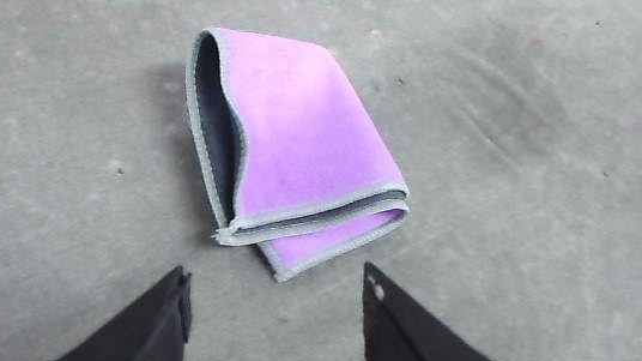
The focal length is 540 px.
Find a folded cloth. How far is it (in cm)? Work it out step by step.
Position in the image: (295, 148)
Edge pixels: (227, 28), (330, 258)
Span in pixels = √((330 − 227)² + (258 − 28)²) = 252 px
Actual span ≈ 14.8 cm
Distance from the camera = focal length × actual span / span in pixels = 540 × 14.8 / 252 = 31.7 cm
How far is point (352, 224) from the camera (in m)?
0.325
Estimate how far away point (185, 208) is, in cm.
30.9
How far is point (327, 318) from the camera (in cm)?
29.8
